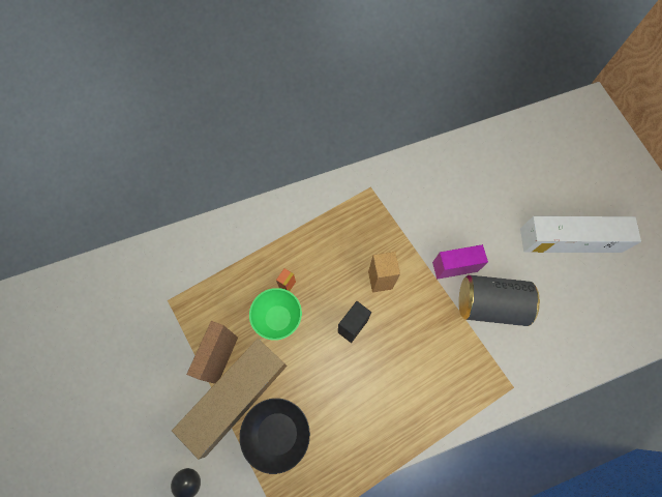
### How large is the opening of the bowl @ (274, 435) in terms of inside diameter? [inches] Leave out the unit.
4.0

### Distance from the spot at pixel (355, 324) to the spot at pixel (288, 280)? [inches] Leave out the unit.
5.4

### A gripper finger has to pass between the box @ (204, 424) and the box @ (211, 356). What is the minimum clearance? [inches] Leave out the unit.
0.2

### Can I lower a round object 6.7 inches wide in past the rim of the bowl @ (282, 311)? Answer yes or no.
No

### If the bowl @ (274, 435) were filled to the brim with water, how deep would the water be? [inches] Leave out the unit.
1.4

